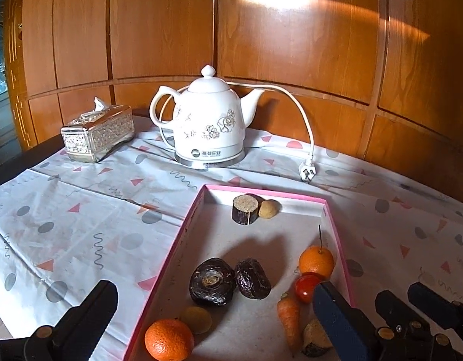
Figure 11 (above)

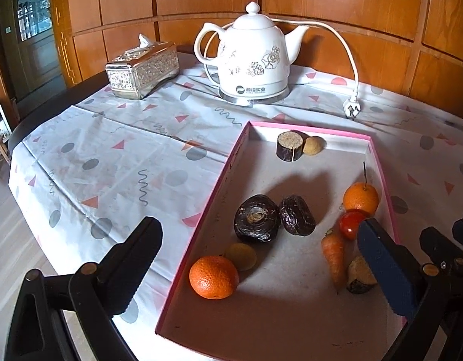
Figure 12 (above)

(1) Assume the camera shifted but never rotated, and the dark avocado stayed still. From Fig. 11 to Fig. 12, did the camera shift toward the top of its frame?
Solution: No.
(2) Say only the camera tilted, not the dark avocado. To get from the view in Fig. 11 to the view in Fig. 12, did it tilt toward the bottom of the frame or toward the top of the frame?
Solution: Toward the bottom of the frame.
